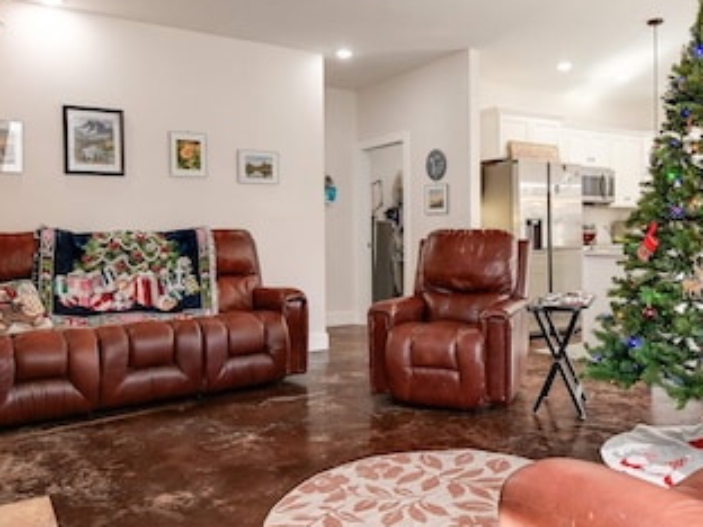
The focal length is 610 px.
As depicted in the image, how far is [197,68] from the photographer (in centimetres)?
486

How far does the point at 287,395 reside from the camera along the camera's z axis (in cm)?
389

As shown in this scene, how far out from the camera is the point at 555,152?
6.09m

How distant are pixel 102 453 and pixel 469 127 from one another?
12.1ft

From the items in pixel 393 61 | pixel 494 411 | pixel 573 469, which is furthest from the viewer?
pixel 393 61

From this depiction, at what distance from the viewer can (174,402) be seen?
382cm

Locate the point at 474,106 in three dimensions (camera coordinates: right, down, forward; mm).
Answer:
(1097, -1379, 5175)

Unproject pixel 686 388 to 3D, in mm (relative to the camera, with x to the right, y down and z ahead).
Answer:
(1443, 534, 2500)

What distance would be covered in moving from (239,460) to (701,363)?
2074 mm

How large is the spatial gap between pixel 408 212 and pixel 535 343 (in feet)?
5.79

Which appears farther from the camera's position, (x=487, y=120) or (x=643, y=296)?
(x=487, y=120)

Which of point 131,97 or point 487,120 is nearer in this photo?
point 131,97

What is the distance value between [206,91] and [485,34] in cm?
228

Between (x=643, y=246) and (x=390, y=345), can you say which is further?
(x=390, y=345)

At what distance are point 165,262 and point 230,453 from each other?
5.83 ft

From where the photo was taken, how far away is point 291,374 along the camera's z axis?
4302 millimetres

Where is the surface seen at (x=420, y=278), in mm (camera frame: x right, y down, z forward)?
(484, 91, 4072)

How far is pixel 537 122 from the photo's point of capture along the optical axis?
20.2 ft

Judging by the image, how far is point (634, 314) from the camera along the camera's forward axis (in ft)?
8.74

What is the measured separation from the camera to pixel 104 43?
456 centimetres

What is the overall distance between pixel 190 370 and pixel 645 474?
8.35 feet

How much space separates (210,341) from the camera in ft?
12.5

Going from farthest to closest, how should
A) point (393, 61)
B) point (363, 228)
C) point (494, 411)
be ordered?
point (363, 228) → point (393, 61) → point (494, 411)
